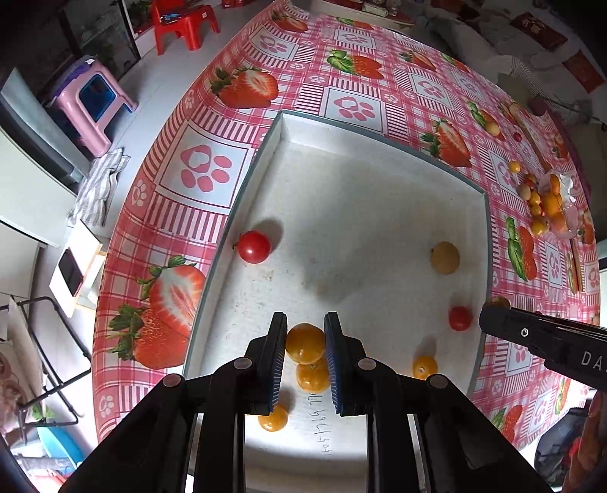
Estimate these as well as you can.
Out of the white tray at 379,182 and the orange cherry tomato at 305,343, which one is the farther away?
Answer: The white tray.
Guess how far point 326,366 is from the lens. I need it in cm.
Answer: Approximately 13.6 centimeters.
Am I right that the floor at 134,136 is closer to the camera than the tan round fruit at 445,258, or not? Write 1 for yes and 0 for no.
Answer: 0
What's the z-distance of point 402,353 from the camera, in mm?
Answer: Approximately 161 millimeters.
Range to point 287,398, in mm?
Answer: Approximately 144 millimeters.
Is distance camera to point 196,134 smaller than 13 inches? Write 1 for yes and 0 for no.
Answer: 1
